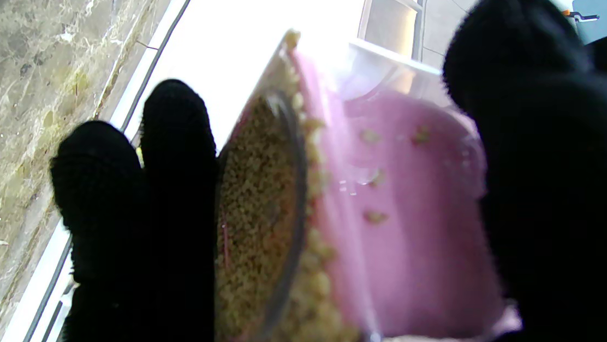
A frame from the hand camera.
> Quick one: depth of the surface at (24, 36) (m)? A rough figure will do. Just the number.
0.21
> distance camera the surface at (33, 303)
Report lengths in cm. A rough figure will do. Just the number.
35
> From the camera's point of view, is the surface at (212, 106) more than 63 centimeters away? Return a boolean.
False
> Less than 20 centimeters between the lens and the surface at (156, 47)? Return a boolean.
False
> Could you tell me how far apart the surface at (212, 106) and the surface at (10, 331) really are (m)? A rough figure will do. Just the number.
0.40
